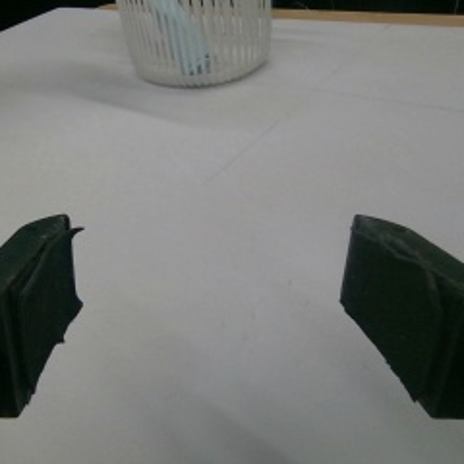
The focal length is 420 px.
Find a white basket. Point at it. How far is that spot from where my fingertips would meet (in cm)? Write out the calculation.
Where the fingertips would meet: pixel (208, 256), depth ~ 11.2 cm
White basket: pixel (198, 39), depth ~ 31.1 cm
Forward = object depth - fingertip depth = 31.1 - 11.2 = 19.9 cm
Right of the fingertips ~ 0.8 cm
Down from the fingertips ~ -14.9 cm
Distance = sqrt(forward**2 + right**2 + down**2) = sqrt(19.9**2 + 0.8**2 + (-14.9)**2) = 24.9 cm
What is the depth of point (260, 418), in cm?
13.6
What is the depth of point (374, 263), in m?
0.091
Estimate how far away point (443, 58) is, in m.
0.310
